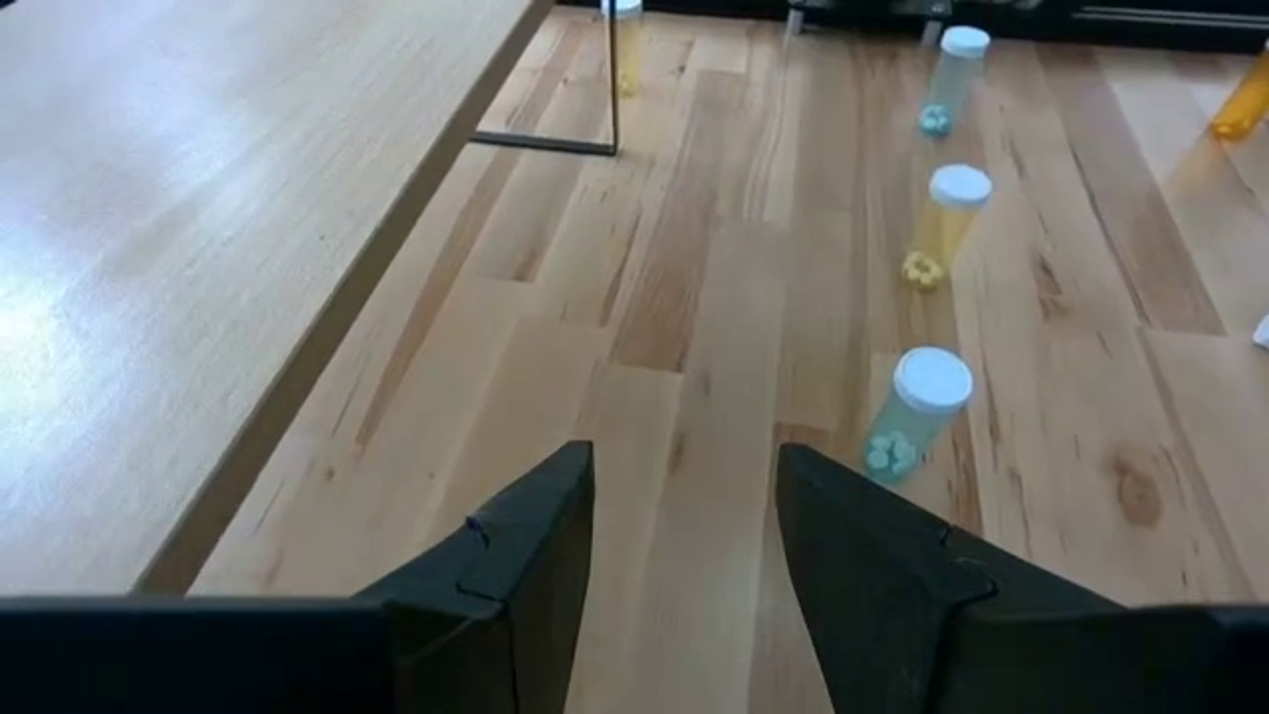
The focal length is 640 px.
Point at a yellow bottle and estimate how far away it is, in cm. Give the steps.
Location: (958, 181)
Opposite edges: (912, 283), (970, 167)
Apparent size = √((970 - 912)² + (283 - 167)²) = 130 px
Real size ≈ 6.7 cm
Distance from the camera = focal length × real size / apparent size = 640 × 6.7 / 130 = 33.0 cm
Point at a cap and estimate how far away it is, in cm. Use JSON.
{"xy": [966, 40], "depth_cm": 39.0}
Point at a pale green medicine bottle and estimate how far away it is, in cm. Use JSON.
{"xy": [932, 387], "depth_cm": 23.2}
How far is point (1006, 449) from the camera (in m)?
0.29
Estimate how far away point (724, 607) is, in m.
0.25
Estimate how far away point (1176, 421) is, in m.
0.29
